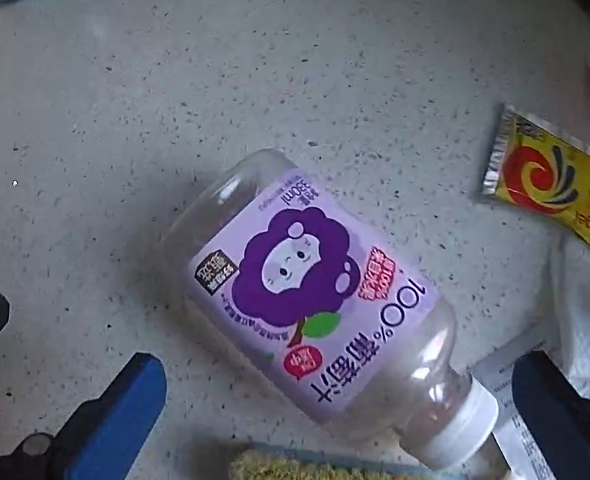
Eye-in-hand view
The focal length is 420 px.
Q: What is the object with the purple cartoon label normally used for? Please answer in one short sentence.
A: It is normally used for holding a drink.
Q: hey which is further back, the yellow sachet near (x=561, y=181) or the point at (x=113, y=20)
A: the point at (x=113, y=20)
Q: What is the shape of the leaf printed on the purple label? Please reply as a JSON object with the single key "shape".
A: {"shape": "oval"}
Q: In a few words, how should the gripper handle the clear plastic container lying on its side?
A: Grip its body gently, avoiding crushing.
